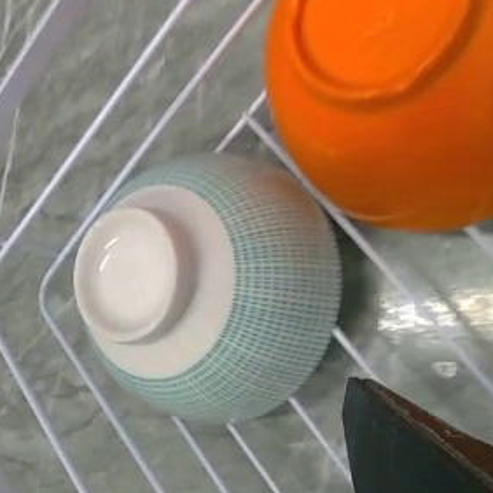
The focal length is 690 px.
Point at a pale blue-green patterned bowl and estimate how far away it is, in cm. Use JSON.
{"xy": [229, 243], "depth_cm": 23.5}
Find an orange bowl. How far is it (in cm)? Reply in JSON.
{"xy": [453, 37], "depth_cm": 17.7}
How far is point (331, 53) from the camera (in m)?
0.20
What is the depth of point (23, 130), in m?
0.39
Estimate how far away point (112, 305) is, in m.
0.24
